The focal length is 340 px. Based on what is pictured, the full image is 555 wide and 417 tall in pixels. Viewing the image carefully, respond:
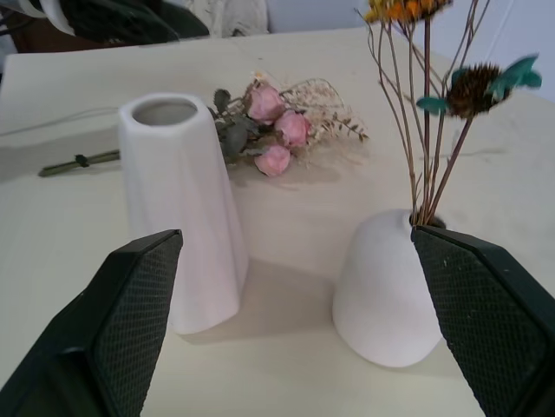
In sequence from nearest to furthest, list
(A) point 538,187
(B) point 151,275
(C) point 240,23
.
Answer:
(B) point 151,275, (A) point 538,187, (C) point 240,23

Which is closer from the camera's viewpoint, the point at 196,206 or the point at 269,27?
the point at 196,206

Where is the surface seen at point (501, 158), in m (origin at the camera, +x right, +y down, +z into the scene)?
(0.301, -0.062, 0.436)

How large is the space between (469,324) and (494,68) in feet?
0.41

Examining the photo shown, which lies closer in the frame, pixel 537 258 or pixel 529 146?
pixel 537 258

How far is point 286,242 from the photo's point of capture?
0.30 m

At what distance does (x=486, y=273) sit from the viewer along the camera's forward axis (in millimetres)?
69

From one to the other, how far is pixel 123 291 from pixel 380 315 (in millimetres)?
170

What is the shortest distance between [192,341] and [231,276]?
59 mm

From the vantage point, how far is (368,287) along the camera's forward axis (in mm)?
197

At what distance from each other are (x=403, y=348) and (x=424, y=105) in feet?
0.47

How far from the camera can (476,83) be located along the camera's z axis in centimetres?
14.6

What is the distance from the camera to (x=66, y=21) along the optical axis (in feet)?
0.82

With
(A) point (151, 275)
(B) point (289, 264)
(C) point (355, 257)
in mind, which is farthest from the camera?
(B) point (289, 264)

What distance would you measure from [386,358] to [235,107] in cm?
27.9

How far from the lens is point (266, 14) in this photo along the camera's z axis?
43.41 inches

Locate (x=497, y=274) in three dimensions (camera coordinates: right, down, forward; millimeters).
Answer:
(45, 14, 67)

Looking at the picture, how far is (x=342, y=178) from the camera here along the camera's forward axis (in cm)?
38.2

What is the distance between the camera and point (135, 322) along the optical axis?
0.223 feet

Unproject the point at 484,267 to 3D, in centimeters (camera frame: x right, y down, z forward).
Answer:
(4.4, 1.3, 6.9)

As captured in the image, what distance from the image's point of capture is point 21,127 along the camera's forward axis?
416 mm
